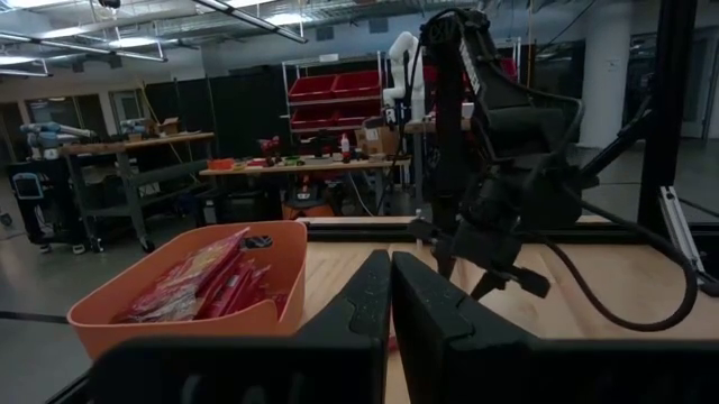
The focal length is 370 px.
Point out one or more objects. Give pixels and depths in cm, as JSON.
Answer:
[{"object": "basket", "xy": [281, 253], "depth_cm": 55.5}]

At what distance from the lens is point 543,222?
379mm

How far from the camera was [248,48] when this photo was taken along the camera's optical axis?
4826 mm

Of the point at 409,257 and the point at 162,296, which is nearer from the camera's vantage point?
the point at 409,257

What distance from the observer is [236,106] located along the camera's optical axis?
3.810 metres

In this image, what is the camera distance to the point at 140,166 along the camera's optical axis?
3.473m

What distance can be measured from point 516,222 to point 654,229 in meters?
0.415

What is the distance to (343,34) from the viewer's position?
4.658 meters

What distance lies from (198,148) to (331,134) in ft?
4.672

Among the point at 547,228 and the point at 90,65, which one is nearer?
the point at 547,228

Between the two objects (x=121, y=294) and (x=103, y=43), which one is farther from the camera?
(x=103, y=43)

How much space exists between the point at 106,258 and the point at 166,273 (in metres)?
3.231

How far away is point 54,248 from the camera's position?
3.374 meters

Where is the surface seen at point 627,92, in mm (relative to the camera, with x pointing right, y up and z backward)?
(3073, 1310, -4167)

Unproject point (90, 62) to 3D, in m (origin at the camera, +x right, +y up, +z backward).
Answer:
(-3.626, 1.914, -4.797)

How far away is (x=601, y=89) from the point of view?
419.3cm

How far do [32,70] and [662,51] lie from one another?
21.600 ft

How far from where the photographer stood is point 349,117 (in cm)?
355.4
